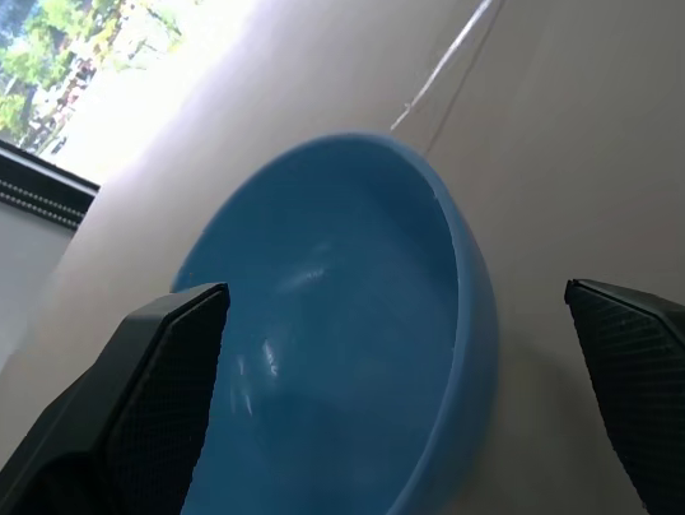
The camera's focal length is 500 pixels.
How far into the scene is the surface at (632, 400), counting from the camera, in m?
0.079 m.

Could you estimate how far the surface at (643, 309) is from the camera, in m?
0.077 m.

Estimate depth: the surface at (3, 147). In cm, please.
69.3 cm.

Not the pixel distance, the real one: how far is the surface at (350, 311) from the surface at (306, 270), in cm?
2.6 cm.

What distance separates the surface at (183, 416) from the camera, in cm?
7.8 cm.

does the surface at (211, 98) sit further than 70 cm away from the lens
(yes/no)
No.

